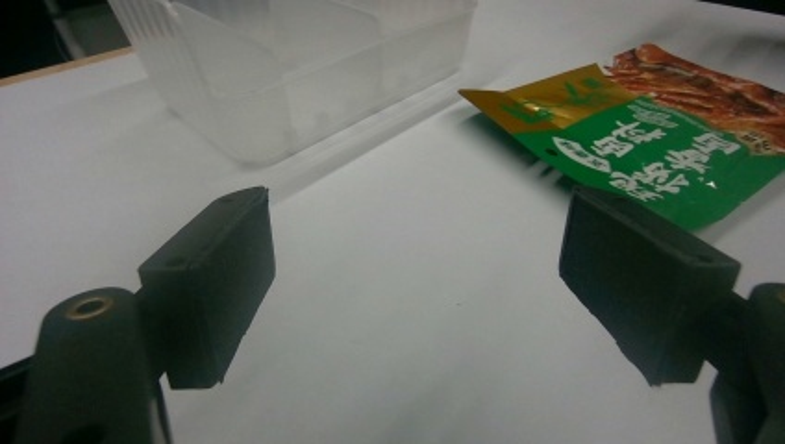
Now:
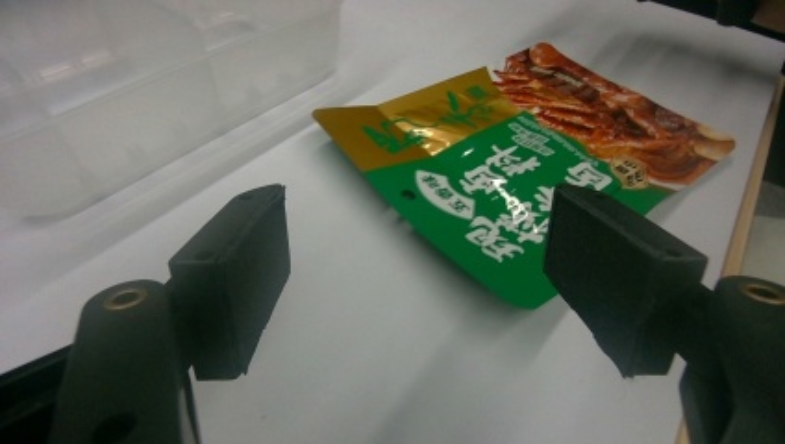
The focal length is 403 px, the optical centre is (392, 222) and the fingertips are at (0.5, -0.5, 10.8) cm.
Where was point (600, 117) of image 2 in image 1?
[718, 99]
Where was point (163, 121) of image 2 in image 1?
[343, 94]
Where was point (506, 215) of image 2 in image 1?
[639, 173]
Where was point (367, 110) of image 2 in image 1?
[498, 94]
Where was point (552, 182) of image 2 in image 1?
[680, 147]
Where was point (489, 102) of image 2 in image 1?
[605, 90]
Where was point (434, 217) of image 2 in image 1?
[578, 169]
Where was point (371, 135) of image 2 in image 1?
[508, 111]
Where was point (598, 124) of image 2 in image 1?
[717, 105]
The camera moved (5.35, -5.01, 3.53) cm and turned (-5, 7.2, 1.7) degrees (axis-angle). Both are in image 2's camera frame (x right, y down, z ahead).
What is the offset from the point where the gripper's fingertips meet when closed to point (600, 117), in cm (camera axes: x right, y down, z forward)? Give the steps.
Match in image 1: (718, 99)
Lens distortion: small
With the camera's turn undone = (718, 99) rotated by (5, -7.2, -1.7) degrees = (646, 64)
Shift in y = 64 - 117 = -53 px
Pixels from centre = 64 - 222 = -158 px
Depth = (focal length * move down - pixels from centre * move ahead) / shift = (403 * (-5.01) - (-158) * 3.53) / (-53) = (-2019.03 - (-557.74)) / (-53) = -1461.29 / (-53) = 27.6 cm
Right of the camera = (x - centre x) * depth / focal length = (600 - 392) * 27.6 / 403 = 14.2 cm
Down from the camera = (y - centre y) * depth / focal length = (117 - 222) * 27.6 / 403 = -7.2 cm
Offset = (right, down, depth) - fingertips = (14.2, -7.2, 27.6) - (0.5, -0.5, 10.8) = (13.7, -6.7, 16.8) cm
Between the fingers? no
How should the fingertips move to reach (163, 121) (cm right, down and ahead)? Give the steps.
Match in image 1: (343, 94)
Lens distortion: small
With the camera's turn undone = (343, 94) rotated by (5, -7.2, -1.7) degrees = (283, 53)
Shift in x = 283 - 163 = 120 px
Pixels from centre = 283 - 392 = -109 px
Depth = (focal length * move right - pixels from centre * move ahead) / shift = (403 * 5.35 - (-109) * 3.53) / 120 = (2156.05 - (-384.77)) / 120 = 2540.82 / 120 = 21.2 cm
Right of the camera = (x - centre x) * depth / focal length = (163 - 392) * 21.2 / 403 = -12.0 cm
Down from the camera = (y - centre y) * depth / focal length = (121 - 222) * 21.2 / 403 = -5.3 cm
Offset = (right, down, depth) - fingertips = (-12.0, -5.3, 21.2) - (0.5, -0.5, 10.8) = (-12.5, -4.8, 10.4) cm
Between the fingers? no
